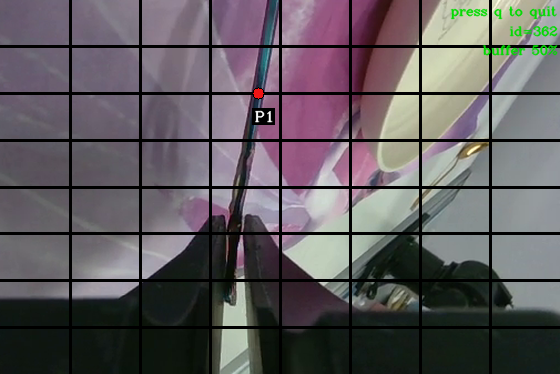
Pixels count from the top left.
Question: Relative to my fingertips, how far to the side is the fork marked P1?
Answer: Right 0.3 in.

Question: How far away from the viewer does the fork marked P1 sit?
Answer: 5.0 in.

